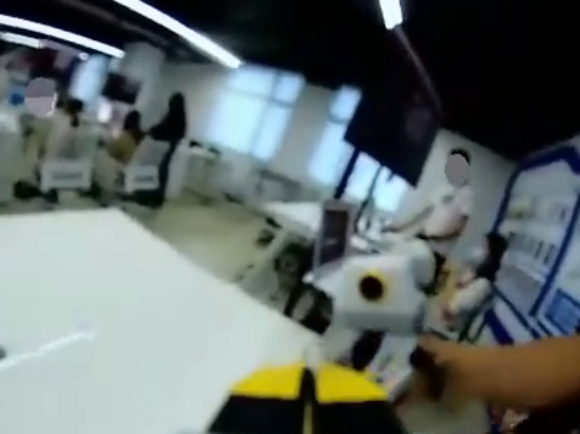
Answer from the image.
The estimated depth of pixel (211, 130) from the camera is 494 cm.
Pixel (410, 13) has a depth from the camera of 219 cm.
The distance from the camera to pixel (153, 319) is 61 cm.
The distance from pixel (332, 172) to pixel (153, 319) is 405 cm.
